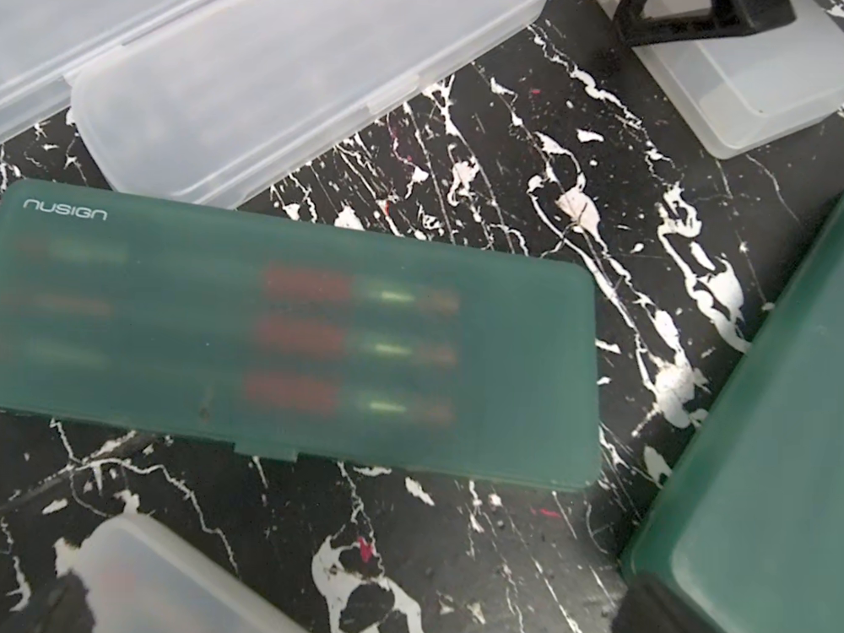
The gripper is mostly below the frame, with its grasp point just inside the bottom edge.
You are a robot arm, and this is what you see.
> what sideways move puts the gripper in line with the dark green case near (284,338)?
left by 0.024 metres
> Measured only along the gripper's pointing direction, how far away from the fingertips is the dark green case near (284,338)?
0.090 metres
